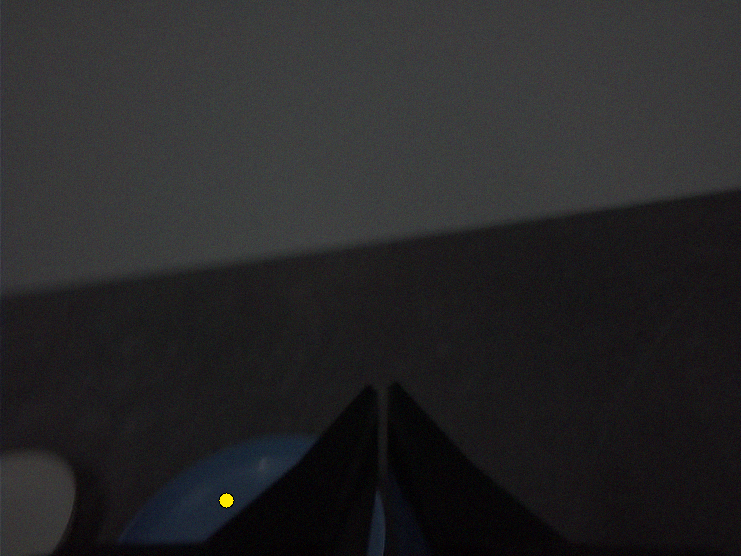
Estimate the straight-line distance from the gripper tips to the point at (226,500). Roughly 354 mm.
